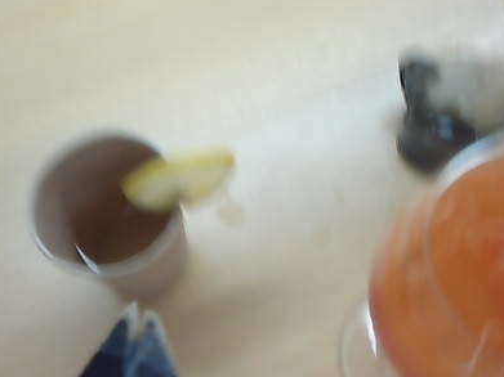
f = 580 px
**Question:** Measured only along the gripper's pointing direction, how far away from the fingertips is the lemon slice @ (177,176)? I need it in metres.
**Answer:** 0.150 metres.

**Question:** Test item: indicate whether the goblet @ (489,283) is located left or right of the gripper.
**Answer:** Right.

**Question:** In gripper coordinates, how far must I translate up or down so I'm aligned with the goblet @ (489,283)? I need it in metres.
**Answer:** Down: 0.029 metres.

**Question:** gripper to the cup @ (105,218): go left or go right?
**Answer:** Left.

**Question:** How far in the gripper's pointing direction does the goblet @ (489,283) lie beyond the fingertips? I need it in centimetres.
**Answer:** 4.3 centimetres.

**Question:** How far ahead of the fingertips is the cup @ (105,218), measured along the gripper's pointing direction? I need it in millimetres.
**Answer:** 208 millimetres.

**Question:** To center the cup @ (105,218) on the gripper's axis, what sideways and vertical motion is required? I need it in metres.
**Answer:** Left: 0.043 metres / down: 0.145 metres.

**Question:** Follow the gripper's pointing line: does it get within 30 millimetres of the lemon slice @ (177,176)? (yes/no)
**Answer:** No.

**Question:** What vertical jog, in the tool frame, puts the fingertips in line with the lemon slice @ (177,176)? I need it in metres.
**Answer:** Down: 0.074 metres.

